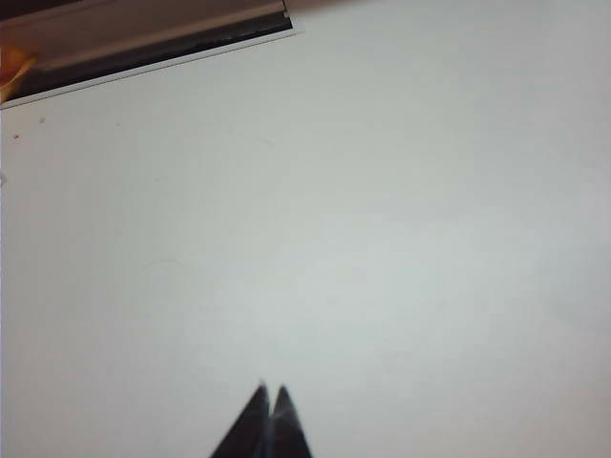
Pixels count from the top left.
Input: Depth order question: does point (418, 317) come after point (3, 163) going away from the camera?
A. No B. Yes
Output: A. No
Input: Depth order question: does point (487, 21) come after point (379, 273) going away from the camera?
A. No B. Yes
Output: B. Yes
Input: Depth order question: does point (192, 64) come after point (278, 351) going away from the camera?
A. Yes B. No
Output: A. Yes
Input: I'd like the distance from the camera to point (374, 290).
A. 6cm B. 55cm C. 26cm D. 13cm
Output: C. 26cm
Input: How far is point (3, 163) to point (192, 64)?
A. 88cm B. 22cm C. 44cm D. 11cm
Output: B. 22cm
